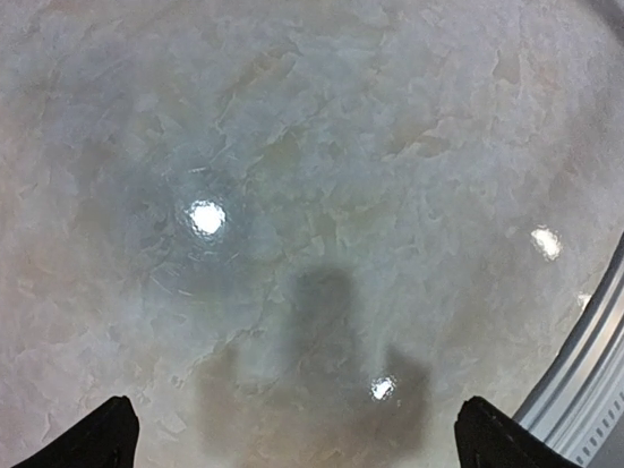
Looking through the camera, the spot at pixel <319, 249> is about 247 millimeters away.
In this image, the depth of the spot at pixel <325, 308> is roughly 245 millimeters.
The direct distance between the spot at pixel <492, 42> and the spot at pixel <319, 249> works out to 230 millimeters.
